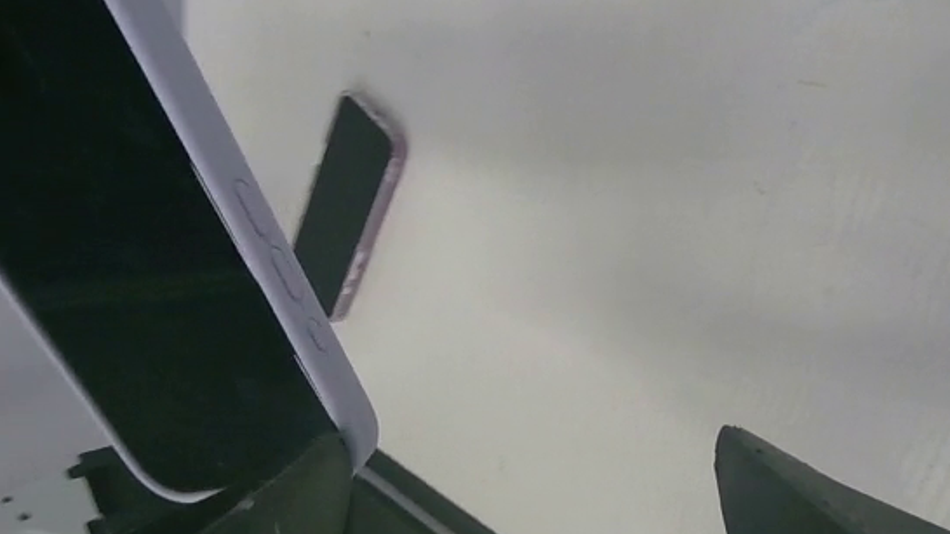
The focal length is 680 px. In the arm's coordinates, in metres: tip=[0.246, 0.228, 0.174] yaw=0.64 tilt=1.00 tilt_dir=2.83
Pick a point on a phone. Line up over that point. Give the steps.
Phone: at (129, 228)
Where the gripper would land: (807, 368)
Gap right in the image: about -0.050 m
Gap up in the image: about 0.046 m
Image right, in the arm's axes = (cos(yaw), sin(yaw)) = (cos(0.64), sin(0.64)) = (0.802, 0.597)
Image up, in the arm's axes = (-sin(yaw), cos(yaw)) = (-0.597, 0.802)
Move = gap right * image right + gap up * image up = -0.050 * (0.802, 0.597) + 0.046 * (-0.597, 0.802) = (-0.068, 0.007) m
Target = tip + move = (0.246, 0.228) + (-0.068, 0.007) = (0.178, 0.235) m
Distance to move = sqrt((-0.068)^2 + 0.007^2) = 0.068 m
Lined up to begin with (within 0.02 m)? 0.068 >= 0.02, so no
